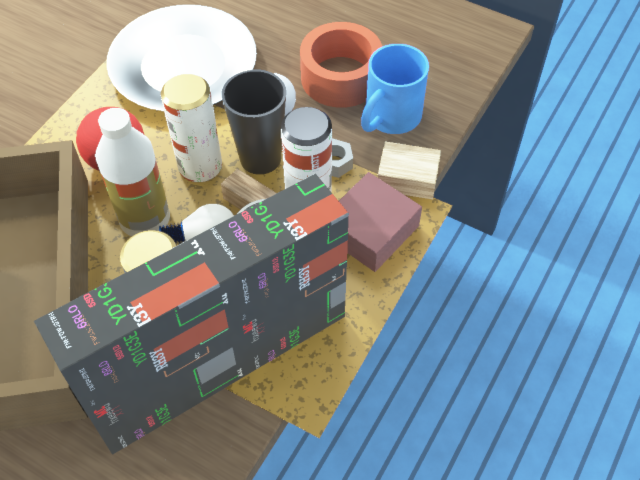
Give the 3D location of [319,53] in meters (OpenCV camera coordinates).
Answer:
(-0.001, -0.242, 1.091)

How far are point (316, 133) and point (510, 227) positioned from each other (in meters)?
0.925

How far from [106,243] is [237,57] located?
1.026 ft

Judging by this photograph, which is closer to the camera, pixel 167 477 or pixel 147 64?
pixel 167 477

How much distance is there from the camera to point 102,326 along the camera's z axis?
2.216ft

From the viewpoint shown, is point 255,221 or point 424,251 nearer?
point 255,221

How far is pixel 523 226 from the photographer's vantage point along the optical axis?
1.700m

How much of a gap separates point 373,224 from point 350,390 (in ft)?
2.154

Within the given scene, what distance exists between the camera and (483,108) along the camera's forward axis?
107.4 centimetres

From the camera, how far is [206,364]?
79.0 centimetres

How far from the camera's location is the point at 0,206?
0.976 metres

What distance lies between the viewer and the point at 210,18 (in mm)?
1133

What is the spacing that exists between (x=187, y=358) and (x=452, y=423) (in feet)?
2.694

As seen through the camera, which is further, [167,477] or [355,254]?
[355,254]

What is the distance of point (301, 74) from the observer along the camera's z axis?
1072 millimetres

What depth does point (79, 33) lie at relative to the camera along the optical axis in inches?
44.91

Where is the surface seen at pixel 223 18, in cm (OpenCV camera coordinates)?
(-13.0, -29.7, 112.9)
